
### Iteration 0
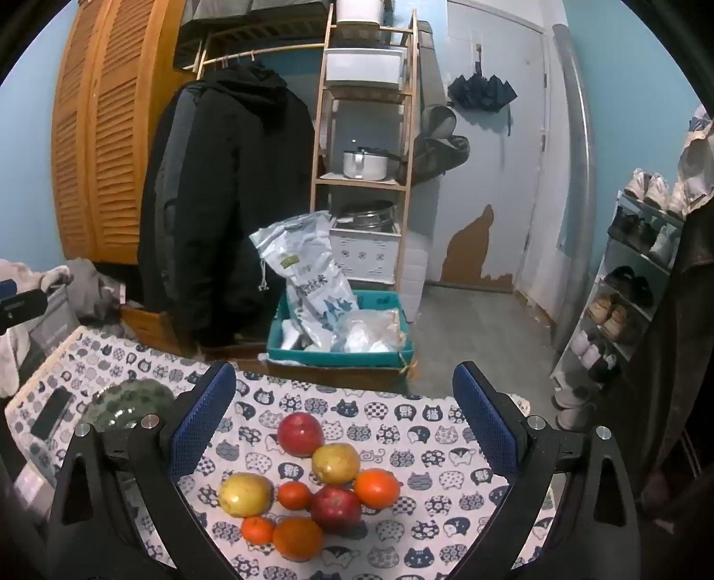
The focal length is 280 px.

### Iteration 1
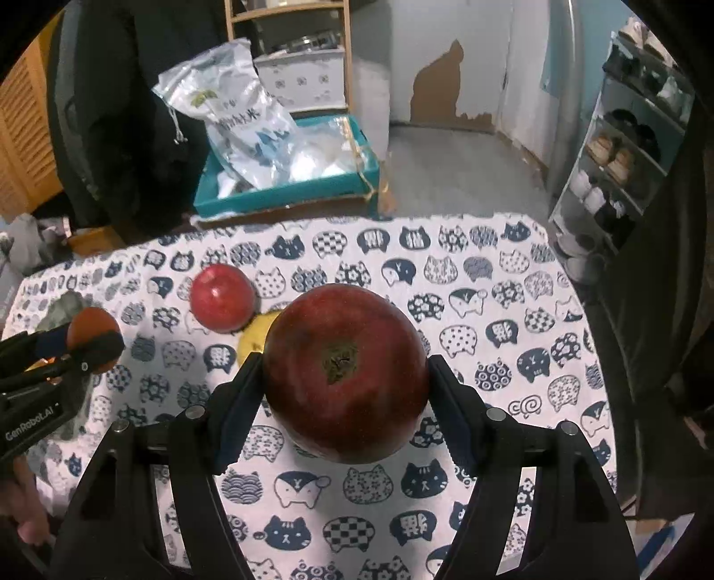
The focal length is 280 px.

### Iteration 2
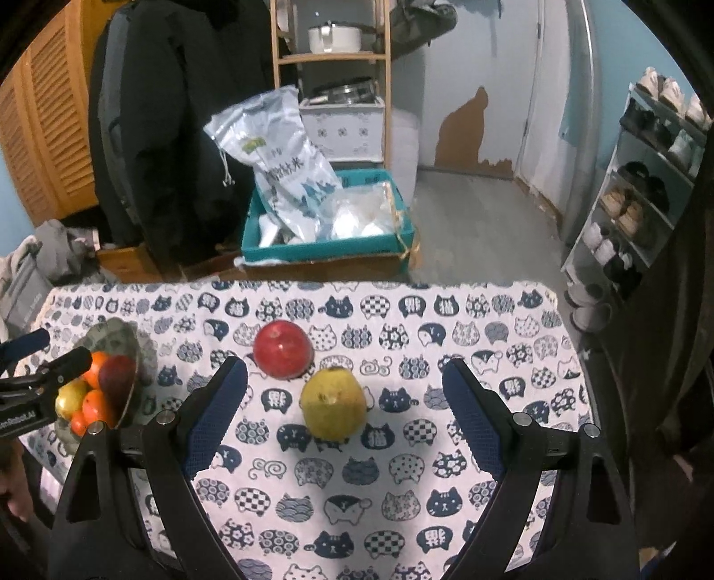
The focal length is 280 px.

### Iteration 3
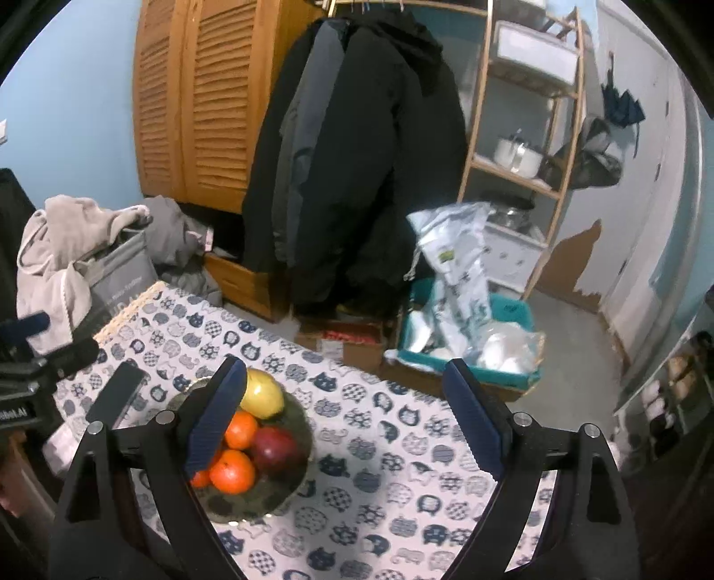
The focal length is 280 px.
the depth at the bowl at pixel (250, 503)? 277 millimetres
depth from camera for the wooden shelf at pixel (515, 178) 593 millimetres
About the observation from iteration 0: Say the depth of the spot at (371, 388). 674 millimetres
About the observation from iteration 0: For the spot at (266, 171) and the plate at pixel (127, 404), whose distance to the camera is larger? the spot at (266, 171)
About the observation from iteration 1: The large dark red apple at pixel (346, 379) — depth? 79 millimetres
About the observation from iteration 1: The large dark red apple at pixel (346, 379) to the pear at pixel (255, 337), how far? 155 millimetres
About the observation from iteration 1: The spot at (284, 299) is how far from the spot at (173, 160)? 503 millimetres
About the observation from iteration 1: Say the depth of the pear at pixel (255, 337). 216 millimetres
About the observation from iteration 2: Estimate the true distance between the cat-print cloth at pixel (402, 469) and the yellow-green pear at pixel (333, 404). 112 millimetres
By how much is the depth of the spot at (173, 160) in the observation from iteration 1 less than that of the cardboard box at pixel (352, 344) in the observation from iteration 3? 303 millimetres
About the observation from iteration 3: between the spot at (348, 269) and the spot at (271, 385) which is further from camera the spot at (348, 269)
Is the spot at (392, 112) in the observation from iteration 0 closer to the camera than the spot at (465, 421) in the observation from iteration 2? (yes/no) no
